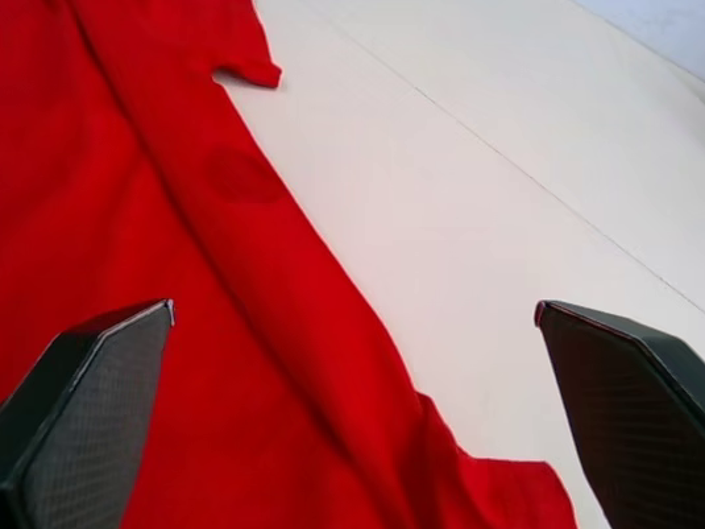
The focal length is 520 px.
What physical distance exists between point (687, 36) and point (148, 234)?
24.39 inches

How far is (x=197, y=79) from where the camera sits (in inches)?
10.74

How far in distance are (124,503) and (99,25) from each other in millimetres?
276

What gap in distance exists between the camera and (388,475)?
0.541ft

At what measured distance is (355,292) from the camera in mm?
212

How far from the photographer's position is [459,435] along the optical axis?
18.0 centimetres

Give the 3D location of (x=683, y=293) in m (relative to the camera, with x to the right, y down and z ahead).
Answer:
(0.179, 0.016, 0.287)

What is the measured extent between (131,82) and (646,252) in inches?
11.61

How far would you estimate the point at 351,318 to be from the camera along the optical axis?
20.2cm

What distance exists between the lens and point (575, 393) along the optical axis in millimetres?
91

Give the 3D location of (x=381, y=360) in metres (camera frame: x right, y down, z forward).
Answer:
(0.010, 0.035, 0.193)

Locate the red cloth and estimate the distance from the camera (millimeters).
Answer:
(106, 279), 184 millimeters

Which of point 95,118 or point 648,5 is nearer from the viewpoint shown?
point 95,118

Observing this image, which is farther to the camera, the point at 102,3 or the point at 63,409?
the point at 102,3

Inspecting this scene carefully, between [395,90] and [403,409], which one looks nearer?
[403,409]

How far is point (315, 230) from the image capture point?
229 mm

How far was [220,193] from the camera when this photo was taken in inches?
8.75
